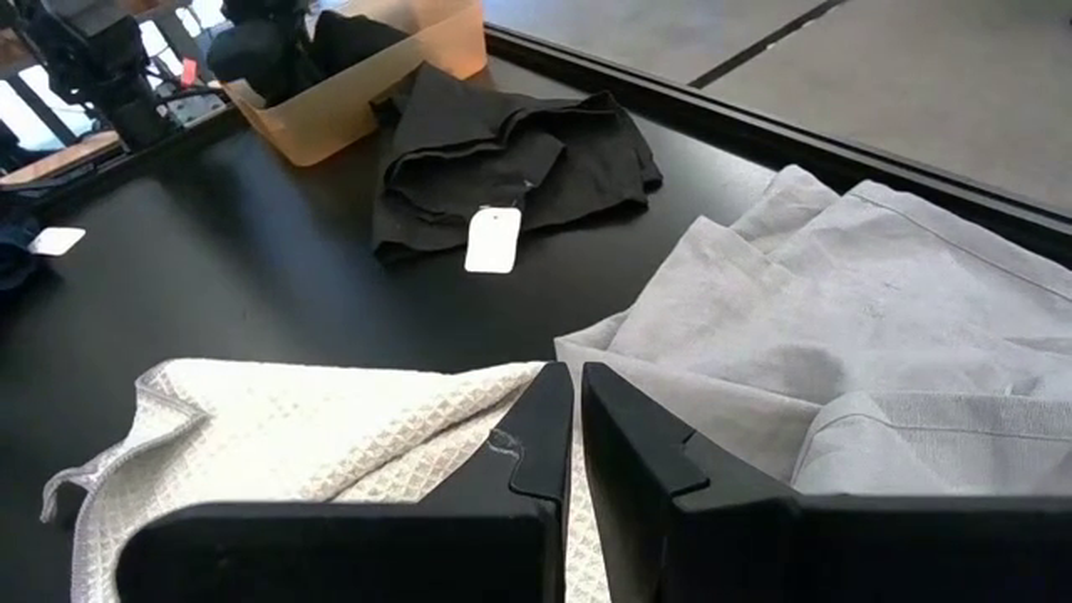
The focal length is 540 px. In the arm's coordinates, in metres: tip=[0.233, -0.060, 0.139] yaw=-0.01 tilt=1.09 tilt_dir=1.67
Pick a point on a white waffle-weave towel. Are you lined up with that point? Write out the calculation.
White waffle-weave towel: pixel (319, 426)
Spot straight below the gripper: (628, 587)
Offset right in the picture ≈ -0.162 m
Offset up in the picture ≈ 0.086 m
Picture right, in the arm's axes = (cos(yaw), sin(yaw)) = (cos(-0.01), sin(-0.01)) = (1.000, -0.010)
Picture up, in the arm's axes = (-sin(yaw), cos(yaw)) = (0.010, 1.000)
Move = offset right × picture right + offset up × picture up = -0.162 × (1.000, -0.010) + 0.086 × (0.010, 1.000) = (-0.161, 0.088) m
Target = tip + move = (0.233, -0.060) + (-0.161, 0.088) = (0.072, 0.028) m
Distance to move = √((-0.161)² + 0.088²) = 0.183 m
Lined up (within 0.02 m)? 0.183 ≥ 0.02, so no
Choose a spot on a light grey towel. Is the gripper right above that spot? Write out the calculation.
Light grey towel: pixel (840, 362)
Spot straight below the gripper: (628, 587)
Offset right in the picture ≈ 0.102 m
Offset up in the picture ≈ 0.078 m
Picture right, in the arm's axes = (cos(yaw), sin(yaw)) = (cos(-0.01), sin(-0.01)) = (1.000, -0.010)
Picture up, in the arm's axes = (-sin(yaw), cos(yaw)) = (0.010, 1.000)
Move = offset right × picture right + offset up × picture up = 0.102 × (1.000, -0.010) + 0.078 × (0.010, 1.000) = (0.103, 0.077) m
Target = tip + move = (0.233, -0.060) + (0.103, 0.077) = (0.336, 0.017) m
Distance to move = √(0.103² + 0.077²) = 0.129 m
Lined up (within 0.02 m)? 0.129 ≥ 0.02, so no
